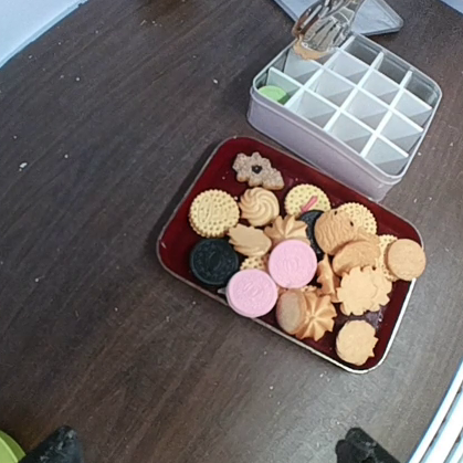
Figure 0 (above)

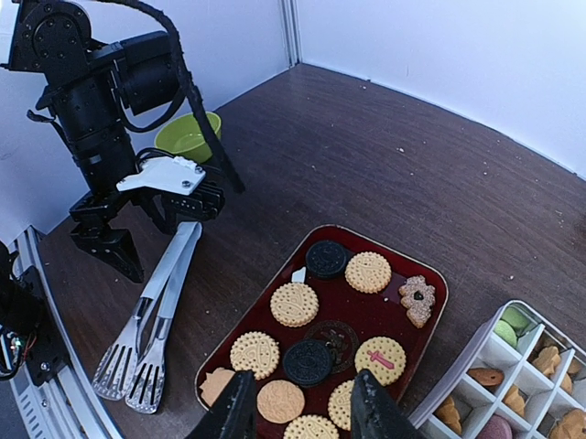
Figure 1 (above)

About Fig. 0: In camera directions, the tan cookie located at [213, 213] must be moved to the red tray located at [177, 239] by 3 cm left, 2 cm down and 0 cm forward.
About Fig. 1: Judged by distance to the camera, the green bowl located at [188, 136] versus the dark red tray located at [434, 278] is farther.
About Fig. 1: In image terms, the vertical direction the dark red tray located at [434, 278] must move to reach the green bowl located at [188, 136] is up.
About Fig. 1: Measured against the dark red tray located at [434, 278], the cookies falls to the left in the image.
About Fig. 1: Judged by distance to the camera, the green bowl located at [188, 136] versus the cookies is farther.
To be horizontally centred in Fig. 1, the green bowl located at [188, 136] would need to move right.
